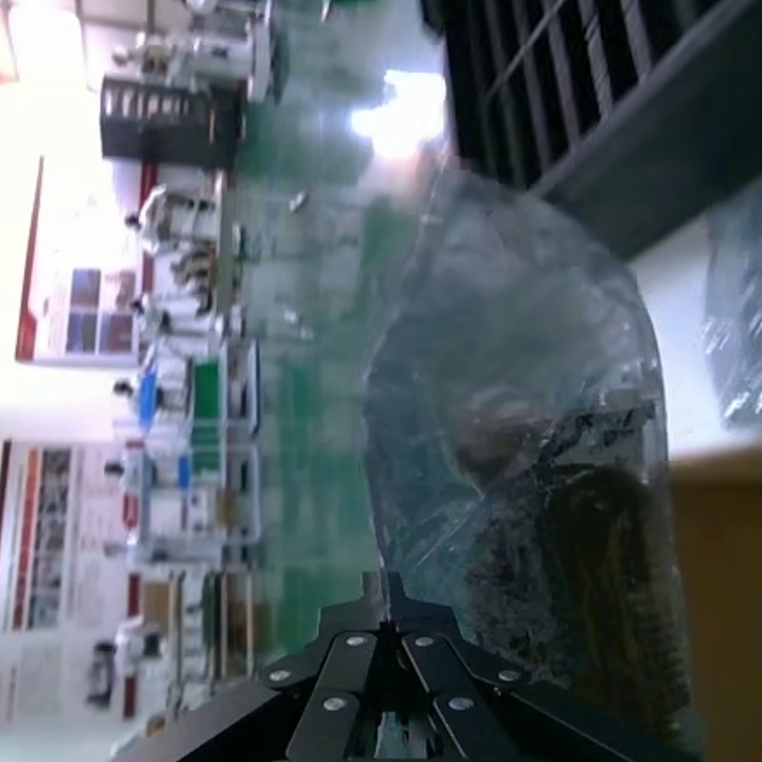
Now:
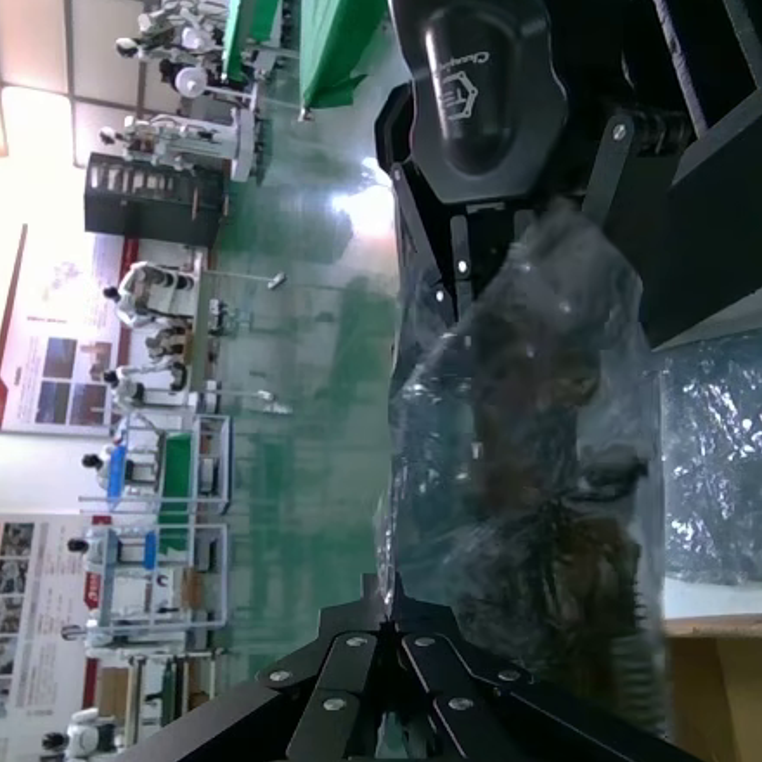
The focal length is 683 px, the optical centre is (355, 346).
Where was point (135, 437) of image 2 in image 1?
[164, 364]
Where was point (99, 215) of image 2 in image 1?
[116, 142]
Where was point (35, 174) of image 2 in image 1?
[49, 101]
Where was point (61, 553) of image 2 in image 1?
[98, 477]
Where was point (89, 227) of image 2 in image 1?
[106, 153]
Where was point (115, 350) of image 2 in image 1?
[139, 279]
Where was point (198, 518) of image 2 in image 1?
[228, 440]
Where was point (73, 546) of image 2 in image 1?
[110, 470]
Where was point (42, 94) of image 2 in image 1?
[50, 15]
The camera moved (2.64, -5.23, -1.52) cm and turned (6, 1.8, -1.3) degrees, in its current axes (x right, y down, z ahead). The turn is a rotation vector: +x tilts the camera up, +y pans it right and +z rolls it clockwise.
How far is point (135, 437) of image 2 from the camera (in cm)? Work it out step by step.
Match in image 1: (164, 364)
Lens distortion: small
Without the rotation = (164, 364) rotated by (-6, -1.8, 1.3) degrees = (138, 432)
Disparity in y = 432 - 437 = -5 px, too small to triangulate
Estimated depth ≈ 619.1 cm
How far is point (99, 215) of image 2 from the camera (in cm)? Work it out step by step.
Match in image 1: (116, 142)
Lens distortion: small
Without the rotation = (116, 142) rotated by (-6, -1.8, 1.3) degrees = (102, 211)
Disparity in y = 211 - 215 = -4 px, too small to triangulate
Estimated depth ≈ 729.8 cm
